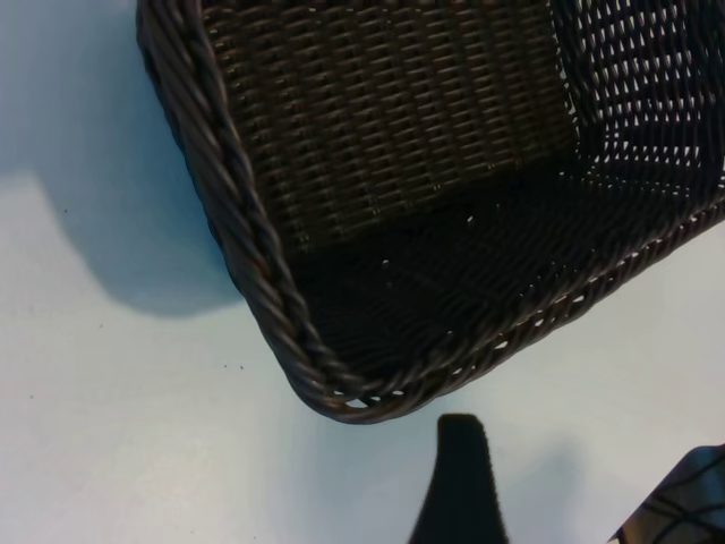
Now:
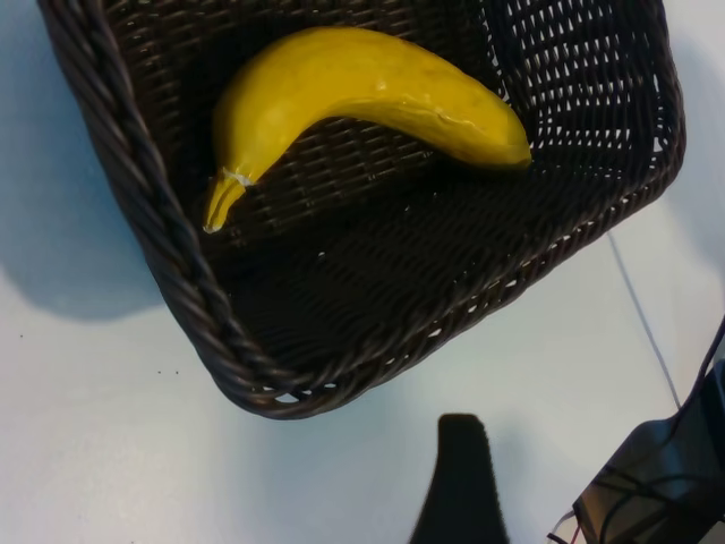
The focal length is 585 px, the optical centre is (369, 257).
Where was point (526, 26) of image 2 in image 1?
[596, 40]
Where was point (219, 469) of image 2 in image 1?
[276, 467]
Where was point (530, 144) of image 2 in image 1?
[595, 158]
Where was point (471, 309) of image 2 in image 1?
[538, 323]
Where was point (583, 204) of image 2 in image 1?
[652, 221]
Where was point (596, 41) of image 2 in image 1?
[668, 57]
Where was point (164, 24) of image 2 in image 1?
[247, 33]
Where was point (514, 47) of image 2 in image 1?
[583, 60]
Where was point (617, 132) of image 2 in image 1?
[686, 149]
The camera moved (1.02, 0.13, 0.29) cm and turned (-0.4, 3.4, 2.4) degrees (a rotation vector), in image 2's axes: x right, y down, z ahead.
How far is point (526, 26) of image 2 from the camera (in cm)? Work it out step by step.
Same point in image 1: (596, 40)
Lens distortion: small
Without the rotation = (596, 40) rotated by (0.4, -3.4, -2.4) degrees = (548, 31)
Shift in x = 548 - 526 = 22 px
Pixels from centre = 548 - 369 = 179 px
Depth = (focal length · move right - pixels from centre · move ahead) / shift = (585 · 1.02 - 179 · 0.29) / 22 = (596.7 - 51.91) / 22 = 544.79 / 22 = 24.8 cm
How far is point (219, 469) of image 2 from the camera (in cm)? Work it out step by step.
Same point in image 1: (276, 467)
Lens distortion: small
Without the rotation = (276, 467) rotated by (0.4, -3.4, -2.4) degrees = (249, 469)
Shift in x = 249 - 219 = 30 px
Pixels from centre = 249 - 369 = -120 px
Depth = (focal length · move right - pixels from centre · move ahead) / shift = (585 · 1.02 - (-120) · 0.29) / 30 = (596.7 - (-34.8)) / 30 = 631.5 / 30 = 21.1 cm
